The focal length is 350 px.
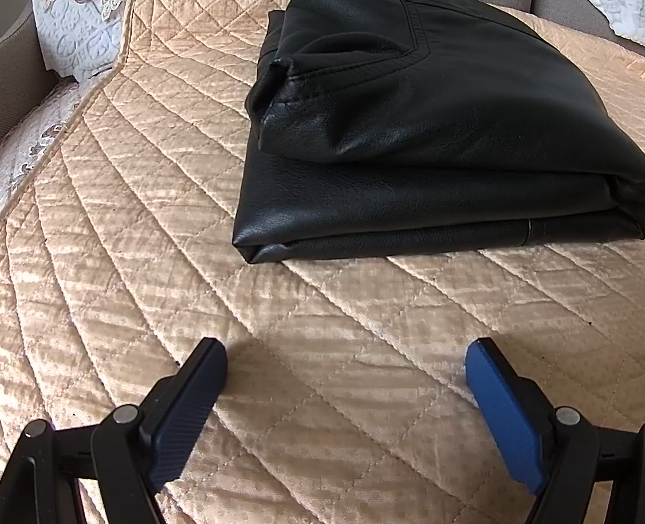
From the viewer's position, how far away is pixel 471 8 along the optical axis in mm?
190

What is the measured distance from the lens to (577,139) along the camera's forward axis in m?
0.11

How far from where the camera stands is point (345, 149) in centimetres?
11.0

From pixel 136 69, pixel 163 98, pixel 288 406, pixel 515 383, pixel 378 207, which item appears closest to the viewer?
pixel 515 383

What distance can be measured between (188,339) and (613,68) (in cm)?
56.2

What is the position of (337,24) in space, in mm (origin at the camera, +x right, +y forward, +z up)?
(7, 168, 135)

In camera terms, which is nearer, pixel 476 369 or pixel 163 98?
pixel 476 369

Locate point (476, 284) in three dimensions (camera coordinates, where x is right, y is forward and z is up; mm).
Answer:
(61, 131, -9)

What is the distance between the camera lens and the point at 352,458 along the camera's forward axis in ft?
0.30

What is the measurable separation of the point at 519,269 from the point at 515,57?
0.12m

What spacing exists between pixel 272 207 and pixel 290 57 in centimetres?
5.6

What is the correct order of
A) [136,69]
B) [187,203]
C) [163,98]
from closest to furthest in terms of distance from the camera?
[187,203] → [163,98] → [136,69]

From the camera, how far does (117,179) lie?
0.18 meters

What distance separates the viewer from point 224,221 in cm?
15.8

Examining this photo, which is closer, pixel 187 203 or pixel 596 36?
pixel 187 203

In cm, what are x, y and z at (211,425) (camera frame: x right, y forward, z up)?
(-3.6, 10.1, -5.3)

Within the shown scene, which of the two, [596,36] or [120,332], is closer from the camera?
[120,332]

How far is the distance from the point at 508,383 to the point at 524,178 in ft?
0.26

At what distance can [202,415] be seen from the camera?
0.09m

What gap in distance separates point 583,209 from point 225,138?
0.20m

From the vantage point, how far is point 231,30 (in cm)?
30.2

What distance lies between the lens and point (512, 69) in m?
0.14

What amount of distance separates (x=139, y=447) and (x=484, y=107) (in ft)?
0.47
